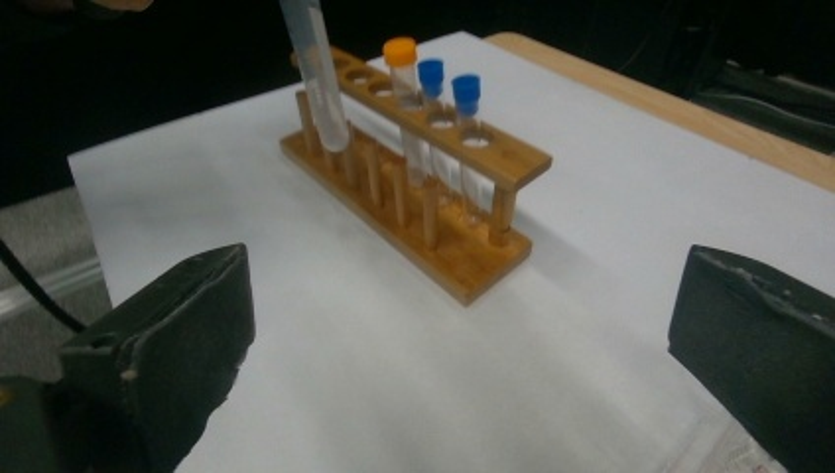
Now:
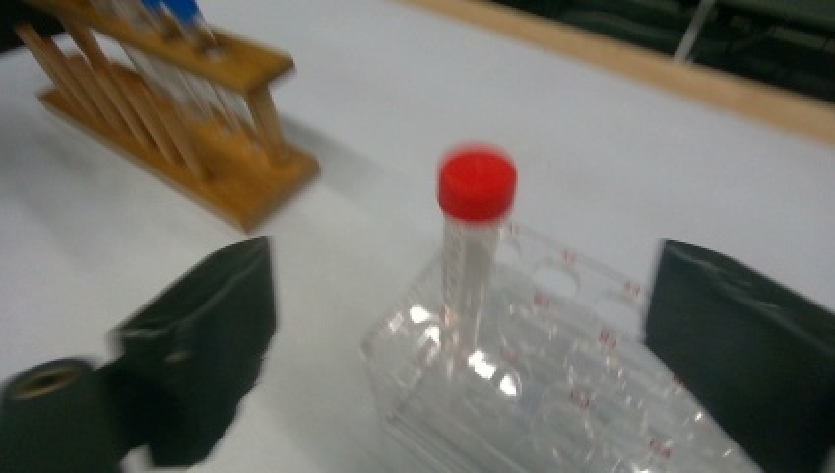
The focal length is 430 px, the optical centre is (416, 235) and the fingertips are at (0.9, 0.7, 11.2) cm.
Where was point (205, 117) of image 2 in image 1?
[426, 184]
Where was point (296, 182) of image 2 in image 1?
[511, 261]
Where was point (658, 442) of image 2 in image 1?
out of view
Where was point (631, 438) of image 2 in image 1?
out of view
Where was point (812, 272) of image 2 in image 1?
out of view
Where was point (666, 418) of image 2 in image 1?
out of view
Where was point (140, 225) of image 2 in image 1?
[365, 277]
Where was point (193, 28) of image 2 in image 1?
[467, 116]
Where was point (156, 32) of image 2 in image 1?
[422, 112]
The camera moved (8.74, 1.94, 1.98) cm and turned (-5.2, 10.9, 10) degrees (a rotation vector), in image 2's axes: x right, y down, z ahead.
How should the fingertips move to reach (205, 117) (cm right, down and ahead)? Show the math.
Same point in image 1: (426, 184)
Lens distortion: small
With the camera's turn undone = (426, 184) rotated by (5.2, -10.9, -10) degrees = (331, 149)
Shift in x = 331 - 205 = 126 px
Pixels from centre = 331 - 416 = -85 px
Depth = (focal length · move right - pixels from centre · move ahead) / shift = (430 · 8.74 - (-85) · 1.98) / 126 = (3758.2 - (-168.3)) / 126 = 3926.5 / 126 = 31.2 cm
Right of the camera ≈ -15.4 cm
Down from the camera ≈ -8.7 cm
Offset = (right, down, depth) - fingertips = (-15.4, -8.7, 31.2) - (0.9, 0.7, 11.2) = (-16.3, -9.4, 20.0) cm
Between the fingers? no
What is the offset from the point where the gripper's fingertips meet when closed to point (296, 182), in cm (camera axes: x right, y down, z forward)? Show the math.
Same point in image 1: (511, 261)
Lens distortion: small
With the camera's turn undone = (511, 261) rotated by (5.2, -10.9, -10) degrees = (428, 212)
Shift in x = 428 - 296 = 132 px
Pixels from centre = 428 - 416 = 12 px
Depth = (focal length · move right - pixels from centre · move ahead) / shift = (430 · 8.74 - 12 · 1.98) / 132 = (3758.2 - 23.76) / 132 = 3734.44 / 132 = 28.3 cm
Right of the camera = (x - centre x) · depth / focal length = (296 - 416) · 28.3 / 430 = -7.9 cm
Down from the camera = (y - centre y) · depth / focal length = (182 - 235) · 28.3 / 430 = -3.5 cm
Offset = (right, down, depth) - fingertips = (-7.9, -3.5, 28.3) - (0.9, 0.7, 11.2) = (-8.8, -4.2, 17.1) cm
Between the fingers? no
